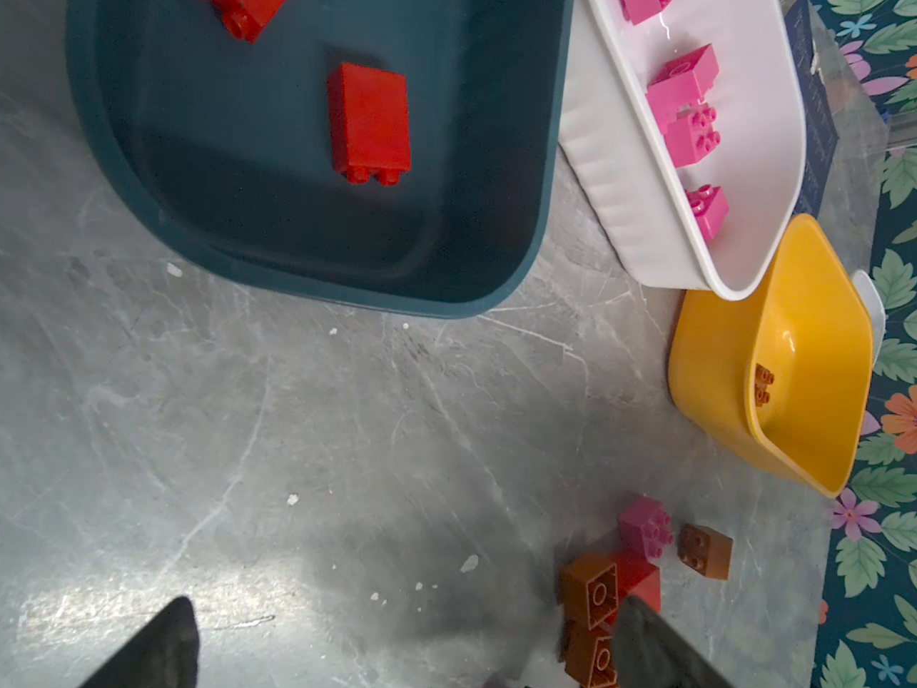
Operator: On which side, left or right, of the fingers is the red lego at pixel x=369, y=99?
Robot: Left, judging by the image.
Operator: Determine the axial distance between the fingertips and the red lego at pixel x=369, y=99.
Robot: 164 millimeters.
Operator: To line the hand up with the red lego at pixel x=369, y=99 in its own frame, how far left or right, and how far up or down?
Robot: Go 21 millimeters left and 85 millimeters up.
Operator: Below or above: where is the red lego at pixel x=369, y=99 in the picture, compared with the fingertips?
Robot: In the picture, the red lego at pixel x=369, y=99 is above the fingertips.
